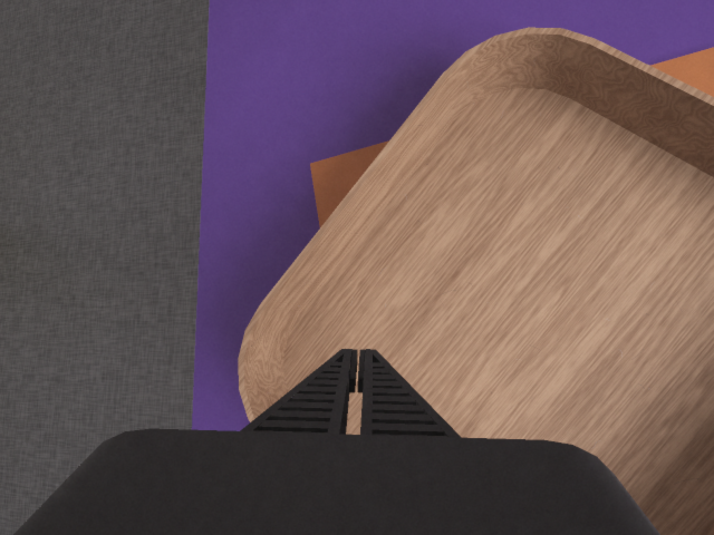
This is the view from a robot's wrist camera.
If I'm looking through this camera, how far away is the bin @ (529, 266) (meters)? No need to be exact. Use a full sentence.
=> From the lens, the bin @ (529, 266) is about 0.31 m away.
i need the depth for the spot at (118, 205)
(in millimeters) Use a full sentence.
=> Along the camera's viewing axis, the spot at (118, 205) is 1388 mm out.
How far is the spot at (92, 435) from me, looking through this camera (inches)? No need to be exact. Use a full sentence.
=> In this image, the depth of the spot at (92, 435) is roughly 50 in.
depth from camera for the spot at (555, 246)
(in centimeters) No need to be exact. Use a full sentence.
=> Seen from the camera, the spot at (555, 246) lies at a depth of 30 cm.
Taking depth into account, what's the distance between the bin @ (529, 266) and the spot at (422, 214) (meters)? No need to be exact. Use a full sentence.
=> A straight line from the bin @ (529, 266) to the spot at (422, 214) would be 0.09 m long.
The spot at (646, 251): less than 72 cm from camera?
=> yes
